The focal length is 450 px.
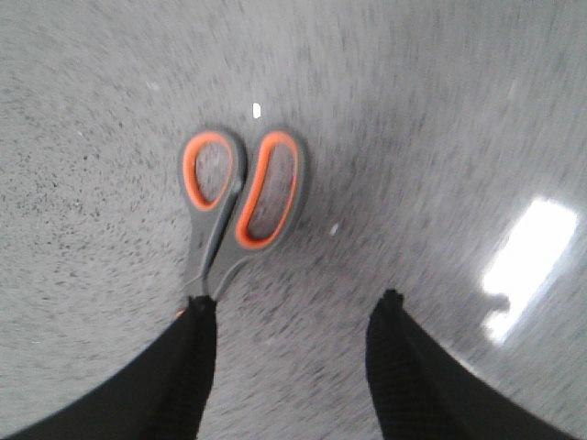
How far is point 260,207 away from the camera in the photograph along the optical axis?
0.833 feet

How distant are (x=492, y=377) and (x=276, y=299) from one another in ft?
0.366

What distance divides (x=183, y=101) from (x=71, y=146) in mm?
83

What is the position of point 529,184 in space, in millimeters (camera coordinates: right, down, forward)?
(112, -8, 218)

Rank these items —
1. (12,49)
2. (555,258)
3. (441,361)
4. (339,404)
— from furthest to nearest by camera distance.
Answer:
1. (12,49)
2. (339,404)
3. (555,258)
4. (441,361)

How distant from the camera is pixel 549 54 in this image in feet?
0.724

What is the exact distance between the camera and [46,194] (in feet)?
0.963

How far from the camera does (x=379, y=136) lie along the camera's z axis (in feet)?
0.782

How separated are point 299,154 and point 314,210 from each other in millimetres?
32

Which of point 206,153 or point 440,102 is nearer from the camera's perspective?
point 440,102

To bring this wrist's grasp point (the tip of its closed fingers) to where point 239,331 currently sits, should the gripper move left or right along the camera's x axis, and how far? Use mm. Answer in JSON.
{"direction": "left", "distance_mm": 30}

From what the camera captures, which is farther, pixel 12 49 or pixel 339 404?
pixel 12 49

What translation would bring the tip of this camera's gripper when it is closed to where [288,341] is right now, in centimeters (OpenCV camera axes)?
(-0.3, 4.2, 12.7)

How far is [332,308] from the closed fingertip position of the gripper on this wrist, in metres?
0.125

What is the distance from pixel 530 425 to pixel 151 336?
0.236m

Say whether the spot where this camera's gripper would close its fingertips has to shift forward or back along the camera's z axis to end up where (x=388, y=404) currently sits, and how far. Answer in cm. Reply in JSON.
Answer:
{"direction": "back", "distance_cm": 1.8}

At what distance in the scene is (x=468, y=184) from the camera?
225 mm

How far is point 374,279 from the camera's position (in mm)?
233

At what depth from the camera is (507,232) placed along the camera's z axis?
0.717 ft

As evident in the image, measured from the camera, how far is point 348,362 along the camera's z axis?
0.233 meters

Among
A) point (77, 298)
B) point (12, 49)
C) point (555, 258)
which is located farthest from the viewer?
point (12, 49)

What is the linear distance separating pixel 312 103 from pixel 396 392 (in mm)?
182

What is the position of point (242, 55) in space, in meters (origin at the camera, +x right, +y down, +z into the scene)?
(-0.030, -0.085, 0.264)

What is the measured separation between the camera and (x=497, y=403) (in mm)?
73

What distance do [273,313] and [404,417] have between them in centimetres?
16.2

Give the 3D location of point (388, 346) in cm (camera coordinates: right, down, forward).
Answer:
(2.0, 3.1, 9.8)
